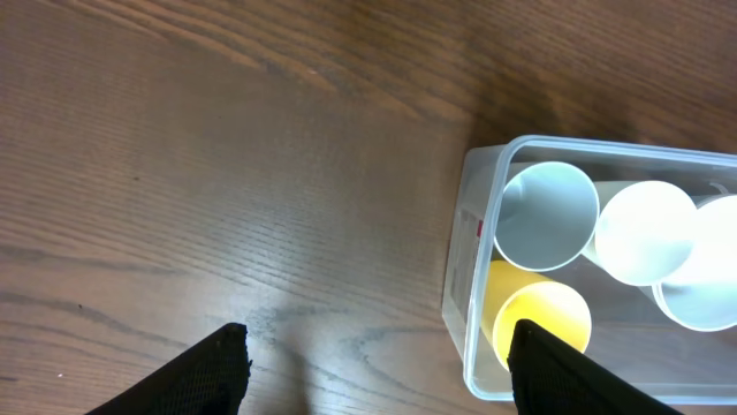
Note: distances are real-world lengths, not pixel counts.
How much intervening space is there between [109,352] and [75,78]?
231 millimetres

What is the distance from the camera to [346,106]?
0.31m

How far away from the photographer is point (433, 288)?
352 mm

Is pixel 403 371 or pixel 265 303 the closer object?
pixel 265 303

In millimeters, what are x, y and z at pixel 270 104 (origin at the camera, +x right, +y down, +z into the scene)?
(-83, -84, 304)

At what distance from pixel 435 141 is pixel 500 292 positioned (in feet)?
0.45

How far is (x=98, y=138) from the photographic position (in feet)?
0.96

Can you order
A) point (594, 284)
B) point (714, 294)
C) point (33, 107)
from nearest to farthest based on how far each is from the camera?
point (33, 107) < point (714, 294) < point (594, 284)

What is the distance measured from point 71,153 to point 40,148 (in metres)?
0.02

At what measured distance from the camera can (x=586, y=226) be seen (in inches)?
10.24

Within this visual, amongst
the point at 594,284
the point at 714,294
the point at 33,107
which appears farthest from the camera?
the point at 594,284

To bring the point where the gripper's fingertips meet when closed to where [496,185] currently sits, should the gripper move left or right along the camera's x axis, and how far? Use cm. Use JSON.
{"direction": "right", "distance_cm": 7.9}

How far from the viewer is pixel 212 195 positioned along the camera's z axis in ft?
1.02

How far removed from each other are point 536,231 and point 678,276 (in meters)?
0.14

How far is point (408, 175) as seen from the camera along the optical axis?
328mm

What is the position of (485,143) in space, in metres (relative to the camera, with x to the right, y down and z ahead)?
(0.100, -0.057, 0.330)

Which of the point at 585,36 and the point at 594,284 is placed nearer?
the point at 585,36

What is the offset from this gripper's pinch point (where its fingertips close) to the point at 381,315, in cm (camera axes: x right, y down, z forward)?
(1.0, 6.7, 25.5)

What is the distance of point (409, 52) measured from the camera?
308 mm

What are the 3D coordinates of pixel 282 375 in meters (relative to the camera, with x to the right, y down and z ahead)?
(-0.084, 0.157, 0.350)

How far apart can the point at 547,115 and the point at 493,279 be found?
157 millimetres

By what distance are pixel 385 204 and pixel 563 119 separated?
17.8 cm

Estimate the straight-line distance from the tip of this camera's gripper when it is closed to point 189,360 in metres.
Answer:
0.04

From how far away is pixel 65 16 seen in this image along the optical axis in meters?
0.28

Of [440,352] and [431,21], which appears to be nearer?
[431,21]

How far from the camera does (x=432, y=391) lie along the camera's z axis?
372 mm

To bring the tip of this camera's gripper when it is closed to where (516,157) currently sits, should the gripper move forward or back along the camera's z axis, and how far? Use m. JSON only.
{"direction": "forward", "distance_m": 0.165}
